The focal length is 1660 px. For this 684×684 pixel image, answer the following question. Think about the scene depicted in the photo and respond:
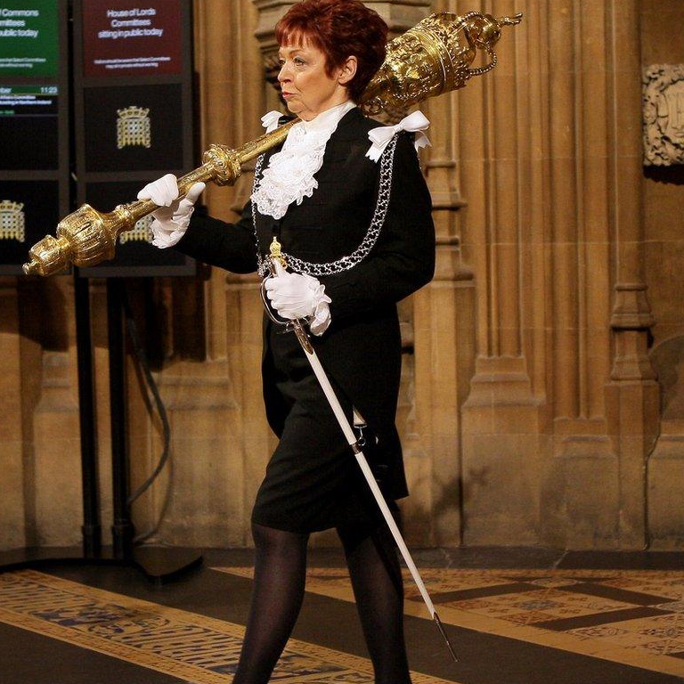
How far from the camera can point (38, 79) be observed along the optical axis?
6.58 meters

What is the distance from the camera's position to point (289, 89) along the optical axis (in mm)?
3733

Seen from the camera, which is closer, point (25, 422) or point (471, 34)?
point (471, 34)

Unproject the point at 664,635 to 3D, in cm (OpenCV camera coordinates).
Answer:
(99, 90, 508)

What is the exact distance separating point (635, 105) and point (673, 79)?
193 millimetres

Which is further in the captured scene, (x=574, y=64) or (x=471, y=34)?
(x=574, y=64)

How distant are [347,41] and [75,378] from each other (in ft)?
12.3

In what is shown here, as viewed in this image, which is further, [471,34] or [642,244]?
[642,244]

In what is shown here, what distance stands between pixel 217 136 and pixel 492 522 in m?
2.04

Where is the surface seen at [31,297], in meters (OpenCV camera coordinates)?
(-1.34, -0.19, 7.17)

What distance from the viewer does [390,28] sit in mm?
6883

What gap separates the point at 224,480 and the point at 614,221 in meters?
2.00

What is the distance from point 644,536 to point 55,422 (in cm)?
255

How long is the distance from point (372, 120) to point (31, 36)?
3112mm

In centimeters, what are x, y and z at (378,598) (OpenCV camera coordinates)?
(8, 58, 376)

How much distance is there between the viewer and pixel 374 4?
686 centimetres

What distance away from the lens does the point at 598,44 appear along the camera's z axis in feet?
22.7

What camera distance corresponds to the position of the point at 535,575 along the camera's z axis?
624 centimetres

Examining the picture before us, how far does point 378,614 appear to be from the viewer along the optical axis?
12.4 feet

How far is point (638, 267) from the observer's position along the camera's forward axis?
6964 millimetres

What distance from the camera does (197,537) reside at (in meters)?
7.19
